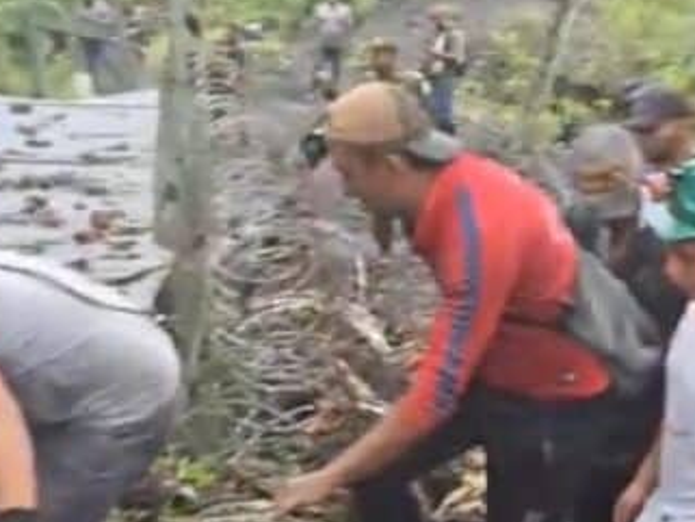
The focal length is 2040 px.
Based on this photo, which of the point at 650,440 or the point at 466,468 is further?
the point at 466,468

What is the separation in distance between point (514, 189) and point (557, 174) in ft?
9.68

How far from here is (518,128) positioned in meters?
12.3

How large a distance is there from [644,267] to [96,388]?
5.73ft

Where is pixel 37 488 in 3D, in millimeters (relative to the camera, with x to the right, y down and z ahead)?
(-686, 504, 4554)

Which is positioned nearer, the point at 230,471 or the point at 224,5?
the point at 230,471

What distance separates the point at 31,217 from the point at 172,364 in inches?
203

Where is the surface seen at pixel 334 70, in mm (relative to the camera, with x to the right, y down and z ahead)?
(-126, -1869, 20042)

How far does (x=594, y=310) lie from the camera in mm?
4821

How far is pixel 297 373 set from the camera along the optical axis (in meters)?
7.53

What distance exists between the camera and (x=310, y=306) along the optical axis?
825 cm

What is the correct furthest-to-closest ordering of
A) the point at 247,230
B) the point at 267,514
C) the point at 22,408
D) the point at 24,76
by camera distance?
the point at 24,76, the point at 247,230, the point at 267,514, the point at 22,408

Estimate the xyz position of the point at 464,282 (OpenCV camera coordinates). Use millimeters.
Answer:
(262, 49, 4571)

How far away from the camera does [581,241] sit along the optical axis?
5.64 metres

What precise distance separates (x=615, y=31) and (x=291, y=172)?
24.0ft

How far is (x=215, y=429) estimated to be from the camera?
686cm

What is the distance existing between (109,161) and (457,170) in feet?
22.7

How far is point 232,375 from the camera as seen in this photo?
23.4ft

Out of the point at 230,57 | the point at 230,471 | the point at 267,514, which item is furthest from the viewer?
the point at 230,57

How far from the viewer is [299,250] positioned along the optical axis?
9.64 metres

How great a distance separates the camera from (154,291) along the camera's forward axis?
7852mm

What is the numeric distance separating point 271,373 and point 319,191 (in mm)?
3152
